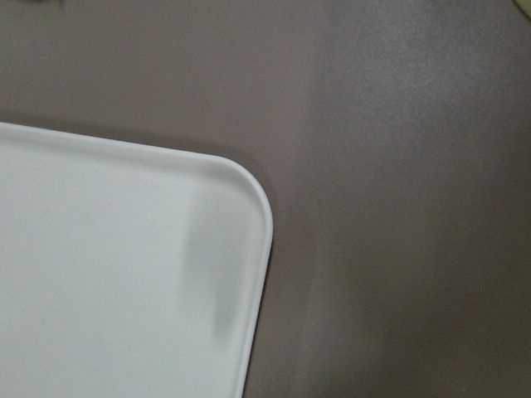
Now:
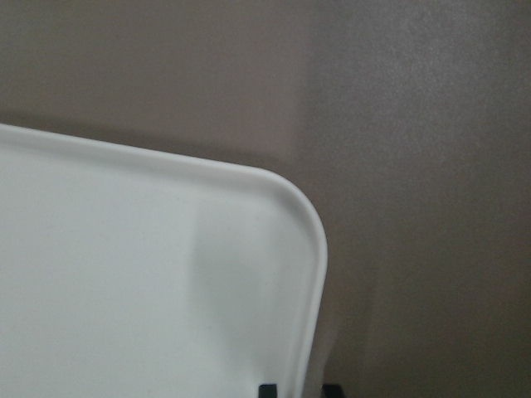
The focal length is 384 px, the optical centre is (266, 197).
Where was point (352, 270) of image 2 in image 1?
[297, 240]
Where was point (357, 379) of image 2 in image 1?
[301, 329]
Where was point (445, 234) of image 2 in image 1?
[371, 208]
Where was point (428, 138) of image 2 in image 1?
[358, 130]
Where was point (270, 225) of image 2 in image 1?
[231, 204]
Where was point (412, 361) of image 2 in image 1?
[346, 313]
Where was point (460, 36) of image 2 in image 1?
[384, 45]
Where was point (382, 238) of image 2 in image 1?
[321, 213]
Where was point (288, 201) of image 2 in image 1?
[245, 185]
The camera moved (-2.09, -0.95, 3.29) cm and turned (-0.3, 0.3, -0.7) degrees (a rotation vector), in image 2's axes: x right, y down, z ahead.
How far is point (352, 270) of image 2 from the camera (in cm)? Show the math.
Same point in image 1: (297, 240)
Lens distortion: small
Without the rotation = (297, 240) rotated by (0.3, -0.3, 0.7) degrees = (294, 238)
Parallax in x = 294 - 352 = -58 px
Pixels from centre = 294 - 266 = 28 px
Depth = (focal length * move right - pixels from centre * move ahead) / parallax = (384 * (-2.09) - 28 * 3.29) / (-58) = (-802.56 - 92.12) / (-58) = -894.68 / (-58) = 15.4 cm
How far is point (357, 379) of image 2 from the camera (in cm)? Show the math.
Same point in image 1: (301, 329)
Lens distortion: small
Without the rotation = (301, 329) rotated by (0.3, -0.3, 0.7) degrees = (297, 327)
Parallax in x = 297 - 357 = -60 px
Pixels from centre = 297 - 266 = 31 px
Depth = (focal length * move right - pixels from centre * move ahead) / parallax = (384 * (-2.09) - 31 * 3.29) / (-60) = (-802.56 - 101.99) / (-60) = -904.55 / (-60) = 15.1 cm
